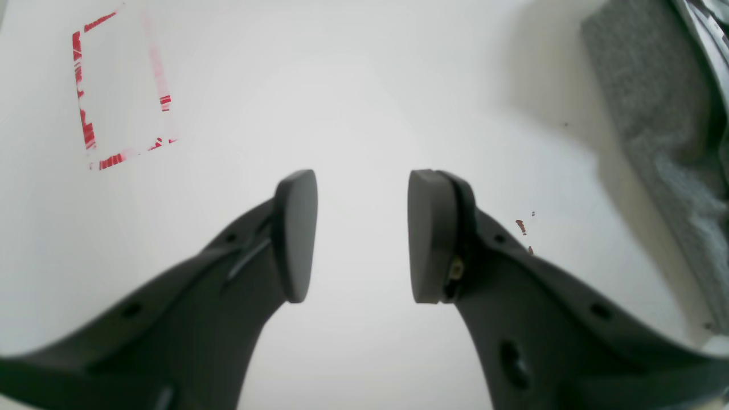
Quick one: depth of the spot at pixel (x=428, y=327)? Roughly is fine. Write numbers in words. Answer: Eight inches.
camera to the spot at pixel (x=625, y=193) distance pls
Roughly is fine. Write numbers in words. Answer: Eight inches.
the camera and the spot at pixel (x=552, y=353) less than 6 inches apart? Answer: Yes.
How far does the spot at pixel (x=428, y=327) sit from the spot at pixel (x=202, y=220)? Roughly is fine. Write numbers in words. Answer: Seven inches.
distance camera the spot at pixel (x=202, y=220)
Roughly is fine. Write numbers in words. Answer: Nine inches.
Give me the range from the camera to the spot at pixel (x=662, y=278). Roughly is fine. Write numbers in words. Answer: Seven inches.
